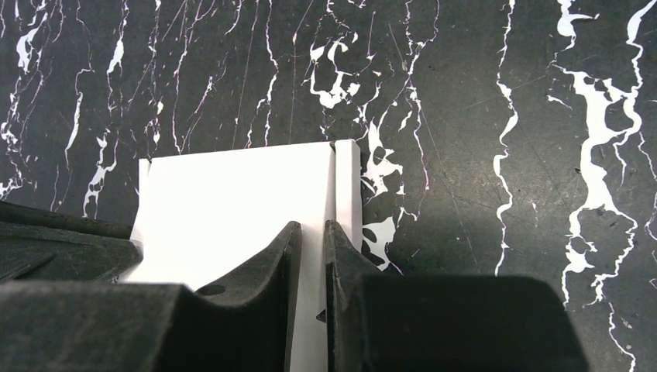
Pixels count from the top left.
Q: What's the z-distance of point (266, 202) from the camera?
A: 6.5 in
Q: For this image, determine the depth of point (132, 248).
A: 7.0 in
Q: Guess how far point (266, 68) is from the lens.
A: 8.4 in
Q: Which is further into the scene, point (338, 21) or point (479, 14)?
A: point (338, 21)
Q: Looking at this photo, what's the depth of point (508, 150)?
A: 6.3 in
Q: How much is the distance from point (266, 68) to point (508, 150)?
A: 5.8 in
